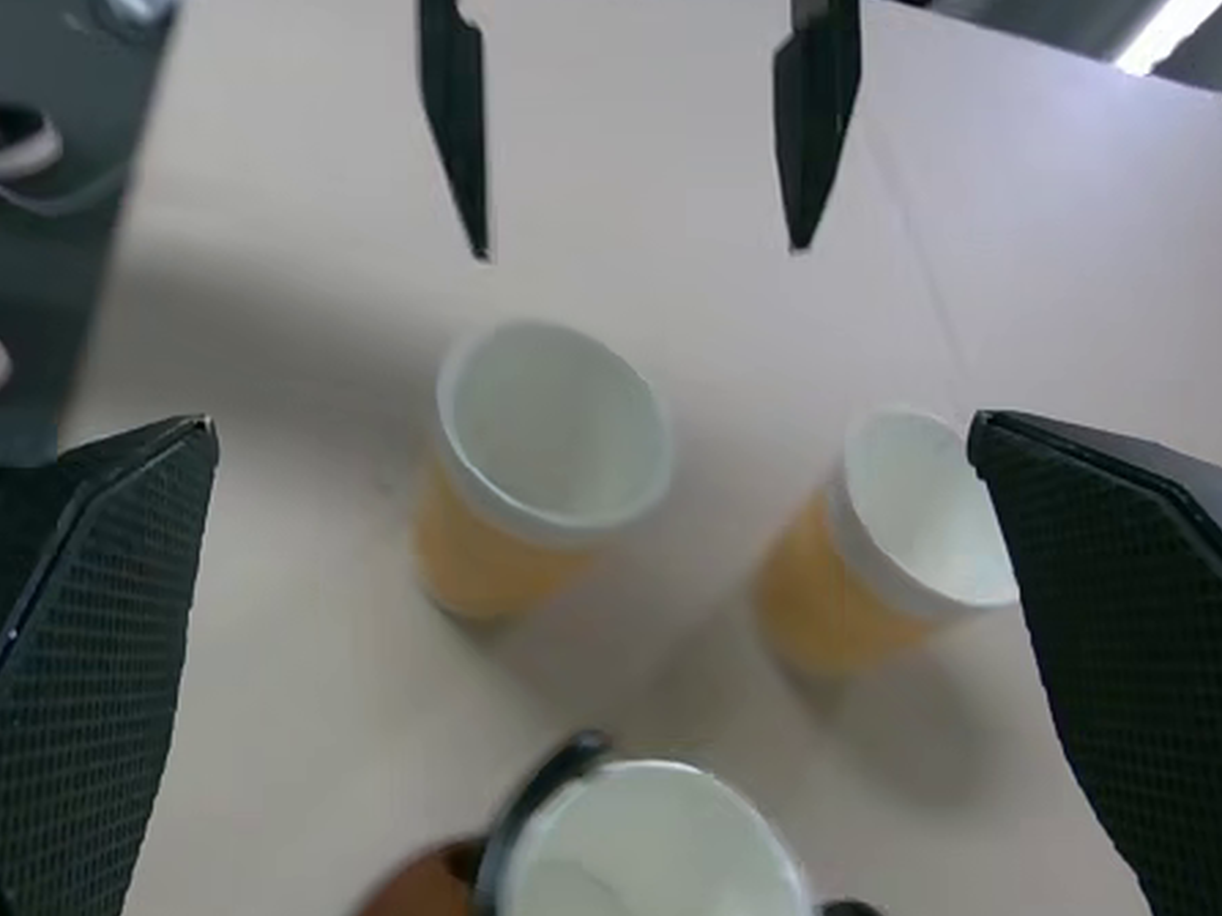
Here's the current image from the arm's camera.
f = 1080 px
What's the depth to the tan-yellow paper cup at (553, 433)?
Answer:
approximately 0.365 meters
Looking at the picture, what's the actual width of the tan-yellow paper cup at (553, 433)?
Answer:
approximately 0.069 meters
